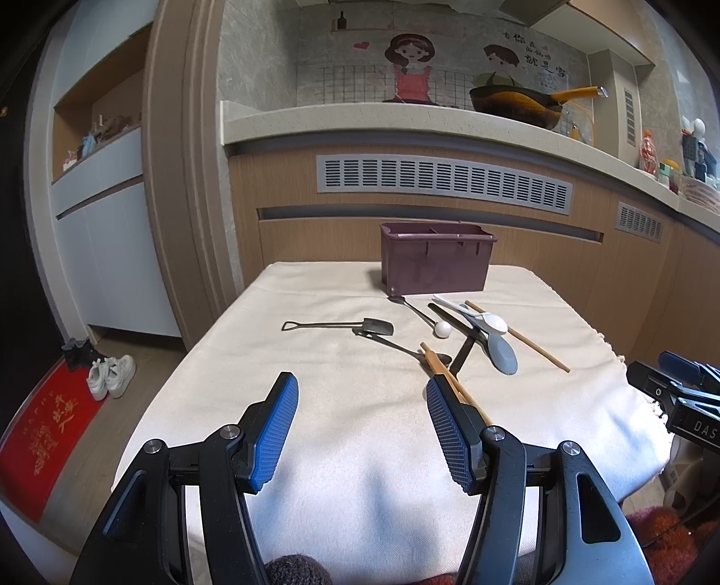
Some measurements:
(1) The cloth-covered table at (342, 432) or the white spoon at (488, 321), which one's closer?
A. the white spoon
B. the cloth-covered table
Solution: B
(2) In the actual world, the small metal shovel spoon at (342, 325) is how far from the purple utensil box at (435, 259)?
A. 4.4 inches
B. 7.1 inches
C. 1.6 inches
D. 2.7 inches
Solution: B
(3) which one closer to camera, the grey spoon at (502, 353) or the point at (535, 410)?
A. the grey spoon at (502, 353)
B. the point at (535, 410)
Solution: B
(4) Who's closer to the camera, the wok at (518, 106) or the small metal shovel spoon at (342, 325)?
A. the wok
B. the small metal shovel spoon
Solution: B
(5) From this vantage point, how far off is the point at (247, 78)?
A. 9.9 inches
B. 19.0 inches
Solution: B
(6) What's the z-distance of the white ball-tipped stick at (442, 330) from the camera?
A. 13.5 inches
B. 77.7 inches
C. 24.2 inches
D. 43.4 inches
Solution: A
